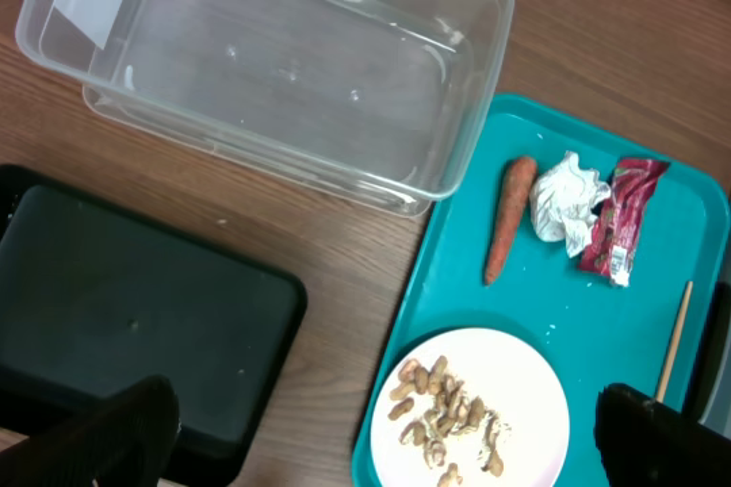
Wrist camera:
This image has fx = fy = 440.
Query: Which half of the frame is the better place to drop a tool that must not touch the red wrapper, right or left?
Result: Left.
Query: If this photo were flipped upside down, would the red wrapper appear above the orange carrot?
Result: Yes.
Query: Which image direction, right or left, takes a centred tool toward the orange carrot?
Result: Right.
